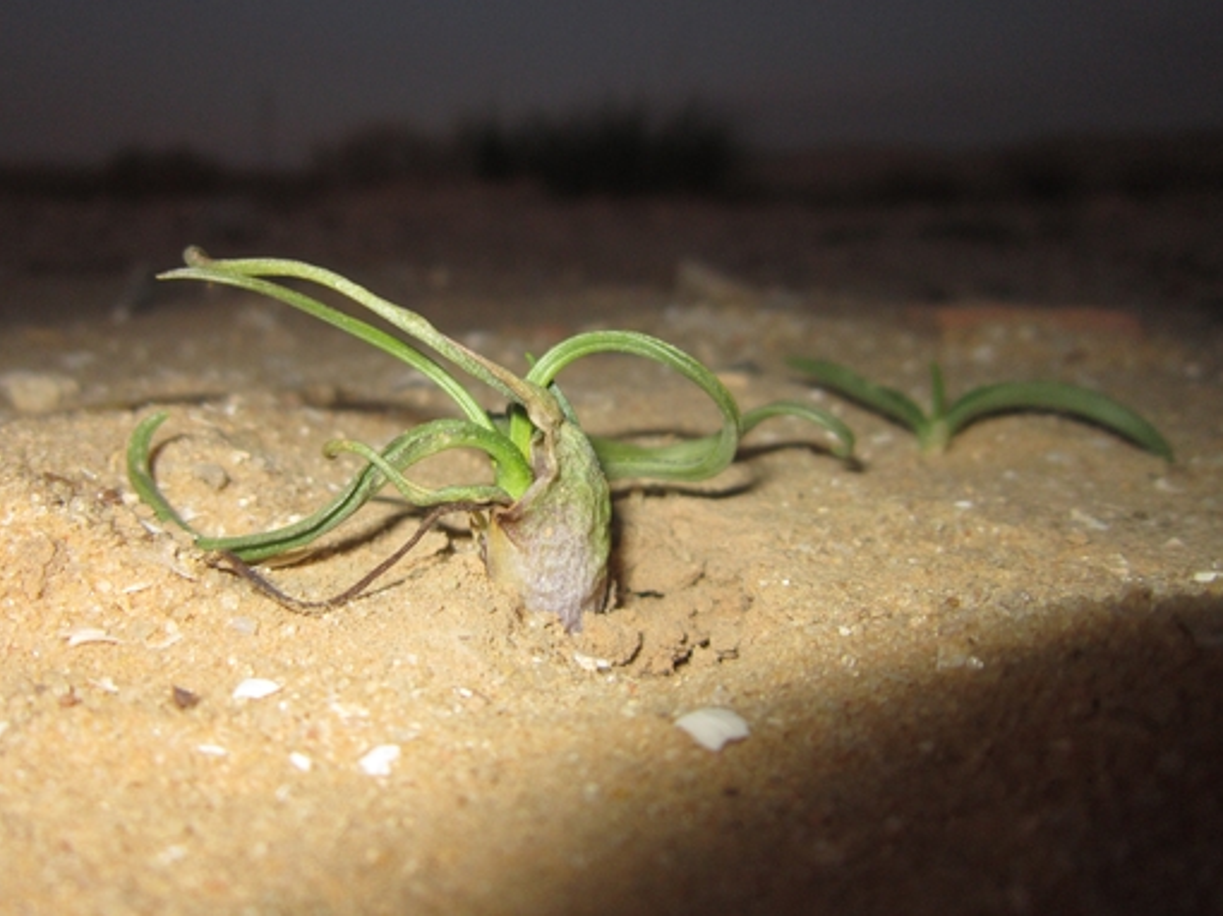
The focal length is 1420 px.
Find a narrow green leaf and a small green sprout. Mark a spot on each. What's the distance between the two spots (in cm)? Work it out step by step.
Narrow green leaf: pixel (368, 300), depth ≈ 20.0 cm
Small green sprout: pixel (516, 444), depth ≈ 22.1 cm
Gap in the image plane ≈ 2.9 cm
Depth gap = 22.1 - 20.0 = 2.1 cm
Straight-line distance = √(gap in the image plane² + depth gap²) = √(2.9² + 2.1²) = 3.6 cm
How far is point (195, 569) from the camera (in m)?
0.222
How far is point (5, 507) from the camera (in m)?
0.224
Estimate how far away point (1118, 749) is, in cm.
17.4
